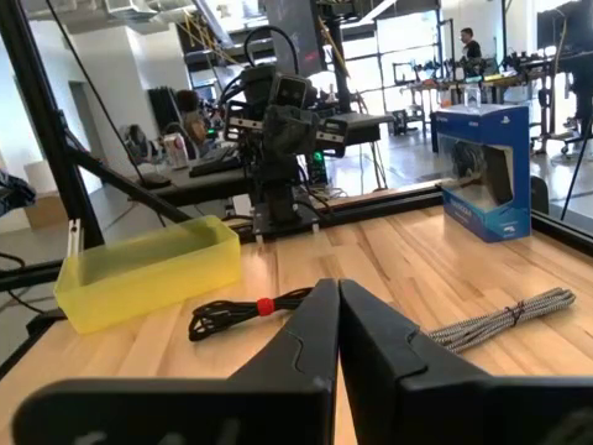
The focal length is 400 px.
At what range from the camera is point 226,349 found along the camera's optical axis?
441mm

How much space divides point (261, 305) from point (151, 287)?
177 millimetres

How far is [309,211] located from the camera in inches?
30.53

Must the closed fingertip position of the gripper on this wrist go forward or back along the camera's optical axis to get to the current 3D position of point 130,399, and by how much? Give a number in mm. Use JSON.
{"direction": "back", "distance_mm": 75}

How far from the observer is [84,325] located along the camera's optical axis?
52.7cm

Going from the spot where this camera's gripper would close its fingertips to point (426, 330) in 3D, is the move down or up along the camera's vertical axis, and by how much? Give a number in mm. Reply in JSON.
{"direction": "down", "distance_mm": 92}

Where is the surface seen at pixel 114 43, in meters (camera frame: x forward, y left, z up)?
(4.985, 2.273, 2.227)

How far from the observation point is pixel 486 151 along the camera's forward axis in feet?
1.840

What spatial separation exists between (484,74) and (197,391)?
535.8 centimetres

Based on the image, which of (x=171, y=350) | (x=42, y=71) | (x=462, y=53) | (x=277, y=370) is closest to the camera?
(x=277, y=370)

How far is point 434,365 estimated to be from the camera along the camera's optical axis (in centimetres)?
6.1

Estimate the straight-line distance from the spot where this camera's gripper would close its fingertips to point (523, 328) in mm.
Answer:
357

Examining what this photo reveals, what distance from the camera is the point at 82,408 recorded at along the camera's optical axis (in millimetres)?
35

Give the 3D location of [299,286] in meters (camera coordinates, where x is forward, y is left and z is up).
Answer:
(0.558, -0.004, -0.089)

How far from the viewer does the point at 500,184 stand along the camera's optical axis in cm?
56.3

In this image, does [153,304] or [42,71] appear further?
[42,71]

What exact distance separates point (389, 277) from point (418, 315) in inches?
3.97

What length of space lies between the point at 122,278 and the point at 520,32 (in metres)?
5.345

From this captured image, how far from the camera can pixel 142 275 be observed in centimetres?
54.5

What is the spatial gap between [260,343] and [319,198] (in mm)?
445

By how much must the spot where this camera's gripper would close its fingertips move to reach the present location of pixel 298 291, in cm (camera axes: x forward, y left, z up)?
(39.2, 0.9, -6.7)

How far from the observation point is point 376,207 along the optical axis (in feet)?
2.599

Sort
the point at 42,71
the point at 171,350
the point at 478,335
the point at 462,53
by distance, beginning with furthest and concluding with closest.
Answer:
the point at 462,53
the point at 42,71
the point at 171,350
the point at 478,335

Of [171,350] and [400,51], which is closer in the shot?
[171,350]

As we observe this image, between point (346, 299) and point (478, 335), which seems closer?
point (346, 299)

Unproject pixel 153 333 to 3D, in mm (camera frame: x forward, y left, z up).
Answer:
(506, 181, -141)

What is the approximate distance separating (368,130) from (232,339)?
830mm
